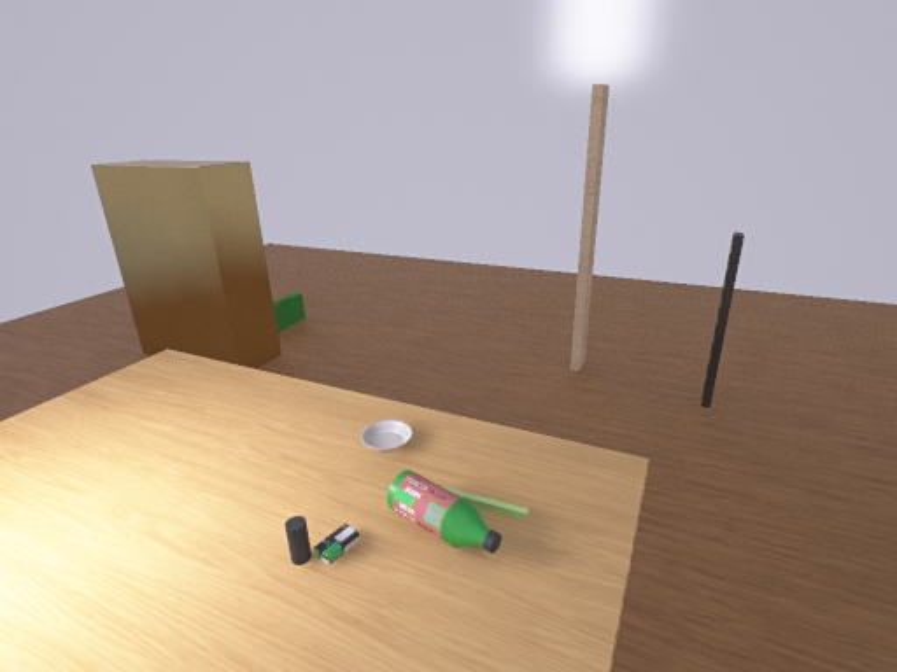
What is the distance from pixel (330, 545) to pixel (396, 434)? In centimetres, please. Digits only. 31.8
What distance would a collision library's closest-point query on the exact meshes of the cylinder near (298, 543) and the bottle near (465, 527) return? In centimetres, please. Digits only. 13.2
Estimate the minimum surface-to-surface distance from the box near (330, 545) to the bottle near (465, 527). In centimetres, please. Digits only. 6.5
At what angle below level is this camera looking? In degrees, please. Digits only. 23
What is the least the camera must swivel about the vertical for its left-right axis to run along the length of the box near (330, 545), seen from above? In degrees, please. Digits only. 52
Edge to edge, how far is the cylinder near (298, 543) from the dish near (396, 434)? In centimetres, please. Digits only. 24.0
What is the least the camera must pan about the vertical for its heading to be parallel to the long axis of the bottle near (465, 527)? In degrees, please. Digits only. 50
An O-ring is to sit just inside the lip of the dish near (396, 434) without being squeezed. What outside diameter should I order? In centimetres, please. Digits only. 9.8
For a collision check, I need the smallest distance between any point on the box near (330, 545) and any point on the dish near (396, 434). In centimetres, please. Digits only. 19.2
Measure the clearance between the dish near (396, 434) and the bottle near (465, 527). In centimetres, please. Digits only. 12.0
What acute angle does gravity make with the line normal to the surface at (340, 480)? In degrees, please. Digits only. 0
